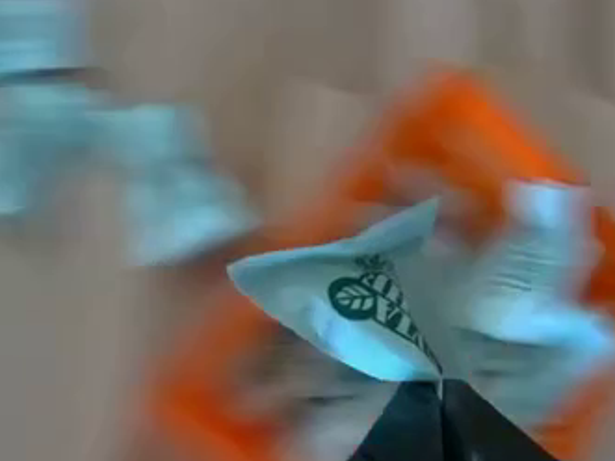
To be level with the shallow orange plastic basket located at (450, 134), the gripper must still advance 15.1 cm.
Compared with the fingertips, the shallow orange plastic basket sits off to the side by 1.4 cm to the right.
The up/down move of the end effector in its own frame that lines it up with the shallow orange plastic basket is 3.8 cm up.
